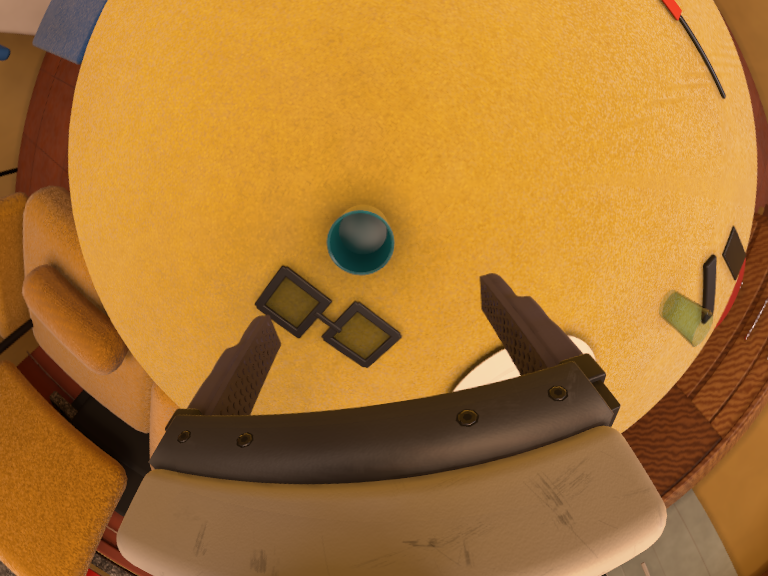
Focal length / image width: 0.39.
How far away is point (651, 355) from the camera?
0.412 meters

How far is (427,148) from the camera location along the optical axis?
27.5 cm

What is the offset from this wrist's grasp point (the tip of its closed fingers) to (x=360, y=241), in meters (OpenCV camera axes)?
(-0.019, -0.061, 0.154)

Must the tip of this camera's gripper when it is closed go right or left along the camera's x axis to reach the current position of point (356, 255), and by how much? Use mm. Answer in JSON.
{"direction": "left", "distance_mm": 23}

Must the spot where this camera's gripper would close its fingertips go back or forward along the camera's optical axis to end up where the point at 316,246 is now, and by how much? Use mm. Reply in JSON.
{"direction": "forward", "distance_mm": 164}

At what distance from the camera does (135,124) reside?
23.9 centimetres

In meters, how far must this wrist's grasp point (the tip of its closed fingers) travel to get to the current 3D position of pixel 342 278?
0.187

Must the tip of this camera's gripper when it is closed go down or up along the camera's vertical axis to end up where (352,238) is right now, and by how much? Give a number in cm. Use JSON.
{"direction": "up", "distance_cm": 6.4}

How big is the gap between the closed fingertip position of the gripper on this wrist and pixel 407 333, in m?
0.220

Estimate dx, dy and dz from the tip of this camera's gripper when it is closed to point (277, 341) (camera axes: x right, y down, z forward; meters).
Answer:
(-0.053, 0.016, 0.001)

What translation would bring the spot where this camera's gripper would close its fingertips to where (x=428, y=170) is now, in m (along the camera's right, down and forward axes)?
(0.050, -0.132, 0.133)

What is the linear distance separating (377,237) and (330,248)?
62 mm

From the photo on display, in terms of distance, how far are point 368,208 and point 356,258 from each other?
0.055 metres

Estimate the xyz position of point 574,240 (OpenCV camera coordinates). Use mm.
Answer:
(238, -59, 317)

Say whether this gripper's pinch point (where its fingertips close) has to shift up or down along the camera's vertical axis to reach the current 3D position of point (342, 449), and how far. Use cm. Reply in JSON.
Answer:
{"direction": "down", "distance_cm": 2.0}

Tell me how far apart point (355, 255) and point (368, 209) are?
60 mm

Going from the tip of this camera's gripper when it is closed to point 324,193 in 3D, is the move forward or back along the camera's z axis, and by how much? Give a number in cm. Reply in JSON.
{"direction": "forward", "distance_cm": 14.1}

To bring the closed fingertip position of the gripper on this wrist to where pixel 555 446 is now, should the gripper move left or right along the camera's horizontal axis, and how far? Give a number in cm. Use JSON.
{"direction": "right", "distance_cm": 3.6}

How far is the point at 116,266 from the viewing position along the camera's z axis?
1.034 feet

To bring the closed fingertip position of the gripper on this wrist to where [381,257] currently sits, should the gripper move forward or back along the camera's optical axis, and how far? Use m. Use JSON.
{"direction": "forward", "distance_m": 0.131}
